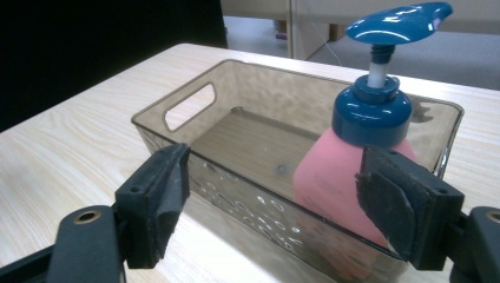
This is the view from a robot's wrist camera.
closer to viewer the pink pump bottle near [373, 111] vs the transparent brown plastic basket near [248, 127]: the pink pump bottle
